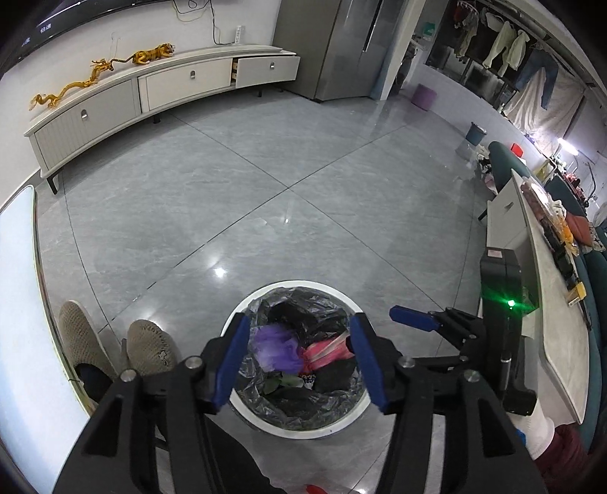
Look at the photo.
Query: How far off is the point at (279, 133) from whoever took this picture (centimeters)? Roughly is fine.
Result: 114 centimeters.
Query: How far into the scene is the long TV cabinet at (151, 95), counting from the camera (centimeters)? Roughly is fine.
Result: 81 centimeters.
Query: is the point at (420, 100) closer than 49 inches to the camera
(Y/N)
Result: N.
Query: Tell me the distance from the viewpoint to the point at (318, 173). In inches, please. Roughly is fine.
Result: 39 inches.
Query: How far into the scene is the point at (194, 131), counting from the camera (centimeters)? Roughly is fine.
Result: 103 centimeters.
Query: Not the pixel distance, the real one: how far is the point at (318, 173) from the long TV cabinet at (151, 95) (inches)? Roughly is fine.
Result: 39 inches.
